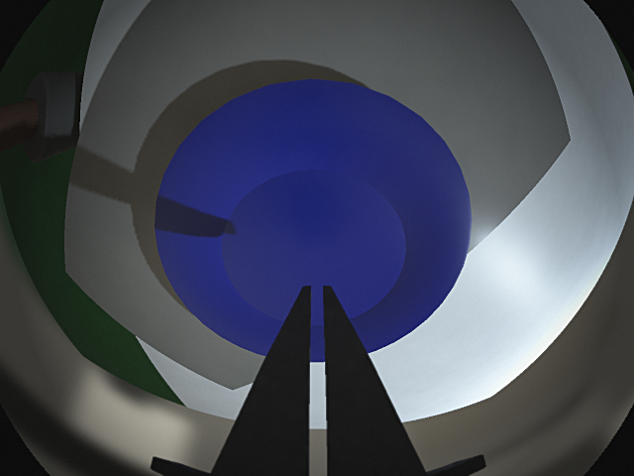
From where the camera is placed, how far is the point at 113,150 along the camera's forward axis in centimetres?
10.5

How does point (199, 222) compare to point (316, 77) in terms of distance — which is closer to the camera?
point (316, 77)

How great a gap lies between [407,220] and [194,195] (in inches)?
5.22

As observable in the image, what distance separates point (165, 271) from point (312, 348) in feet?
0.47

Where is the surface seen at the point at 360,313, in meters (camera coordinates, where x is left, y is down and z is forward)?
(-0.036, 0.064, 0.177)

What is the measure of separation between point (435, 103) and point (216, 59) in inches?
5.12

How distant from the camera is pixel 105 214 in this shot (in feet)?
0.42

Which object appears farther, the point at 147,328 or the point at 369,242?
the point at 147,328

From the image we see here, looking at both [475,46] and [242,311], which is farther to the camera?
[242,311]

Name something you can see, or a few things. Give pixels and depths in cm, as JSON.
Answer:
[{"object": "plate", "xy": [312, 214], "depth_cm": 13.3}]

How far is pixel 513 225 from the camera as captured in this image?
0.15 m

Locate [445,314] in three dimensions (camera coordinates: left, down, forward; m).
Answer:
(-0.133, 0.080, 0.195)

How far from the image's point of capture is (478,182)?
12.7cm

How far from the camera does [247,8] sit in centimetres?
7.2

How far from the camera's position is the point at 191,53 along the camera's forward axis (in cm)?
8.3

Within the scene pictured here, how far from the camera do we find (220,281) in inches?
6.05

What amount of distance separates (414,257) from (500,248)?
0.10m

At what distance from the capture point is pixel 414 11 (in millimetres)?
73
